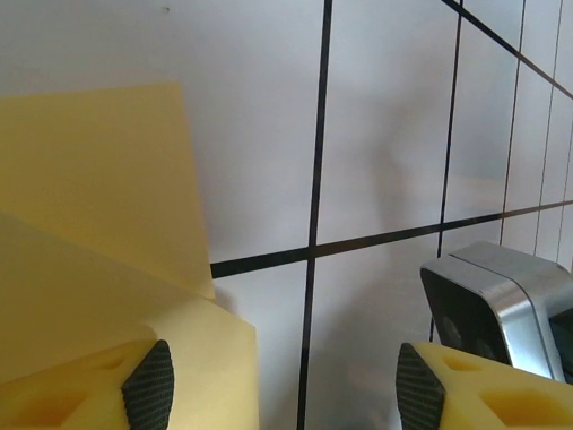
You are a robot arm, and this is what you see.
Prompt: Depth order question: does the spot at pixel (207, 152) come after the spot at pixel (449, 23) going away from the camera?
Response: No

Prompt: Camera-to-spot at pixel (554, 129) range in centimetres? Digits only.
Response: 37.4

Prompt: Camera-to-paper at pixel (53, 196) range in centimetres? Digits only.
Response: 7.8

Prompt: At what distance from the camera does the spot at pixel (161, 62) appear in centimetres? Digits only.
Response: 9.1

Prompt: If I'm looking through this camera, how far away is the spot at pixel (168, 72) in centimetres? Digits only.
Response: 9.3

Prompt: Camera distance of the spot at pixel (400, 368) in centimetres? Digits only.
Response: 9.9

Prompt: How far away from the viewer does the spot at pixel (288, 164) sit in centimetres? Digits only.
Response: 12.5

